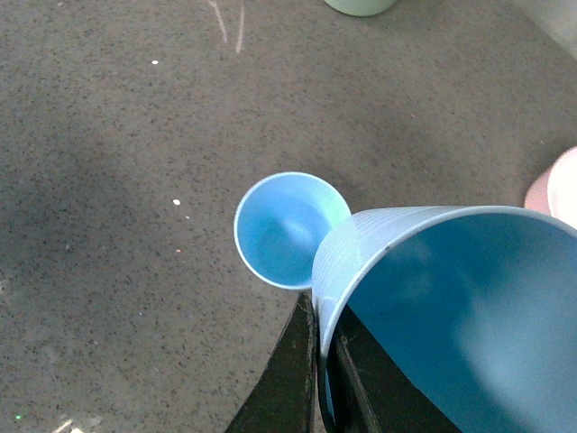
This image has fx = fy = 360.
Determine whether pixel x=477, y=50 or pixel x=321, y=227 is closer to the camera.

pixel x=321, y=227

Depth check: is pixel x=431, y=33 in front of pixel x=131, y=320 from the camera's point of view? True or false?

false

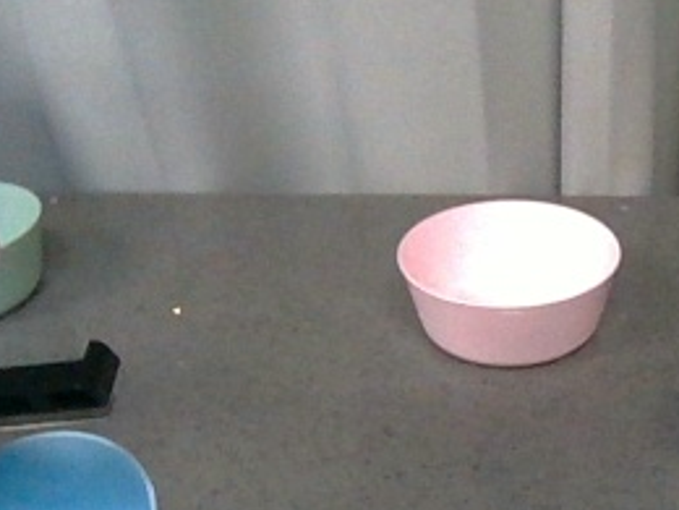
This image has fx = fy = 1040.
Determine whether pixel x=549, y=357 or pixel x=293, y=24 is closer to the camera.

pixel x=549, y=357

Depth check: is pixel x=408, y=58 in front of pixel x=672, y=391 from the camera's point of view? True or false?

false

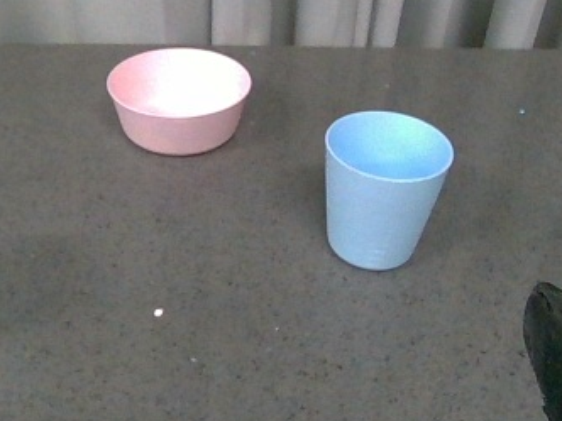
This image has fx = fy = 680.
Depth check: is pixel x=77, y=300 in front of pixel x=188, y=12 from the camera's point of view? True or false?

true

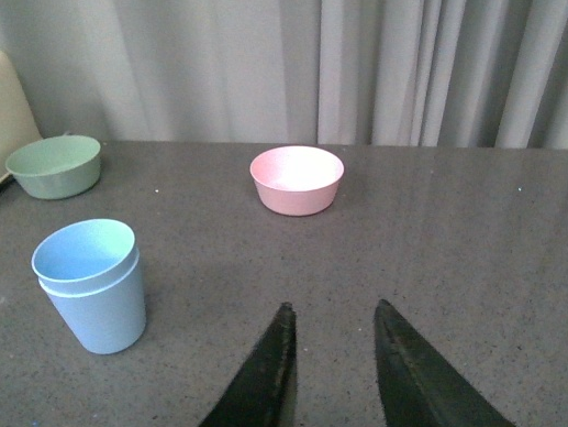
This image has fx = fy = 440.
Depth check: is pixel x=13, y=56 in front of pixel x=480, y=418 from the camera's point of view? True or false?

false

